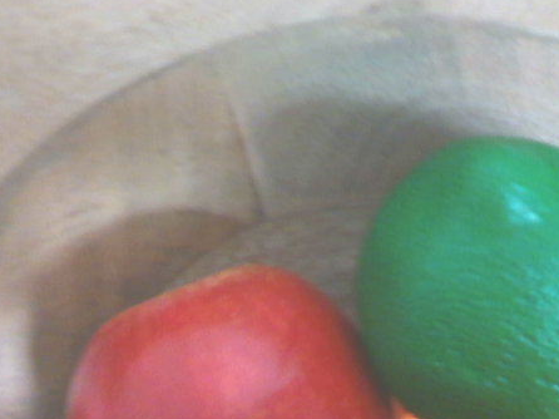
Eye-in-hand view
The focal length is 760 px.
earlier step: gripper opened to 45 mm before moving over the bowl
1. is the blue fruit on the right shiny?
it's green, not blue, but yes, it's shiny.
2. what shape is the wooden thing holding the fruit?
it's round, with a curved rim like a bowl.
3. Report the depth value at the green lime at (504, 284).
15.6 cm
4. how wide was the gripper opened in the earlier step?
45 mm
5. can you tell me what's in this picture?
a blurry close-up of a red apple-like fruit and a shiny green lime-like fruit sitting in a wooden bowl.
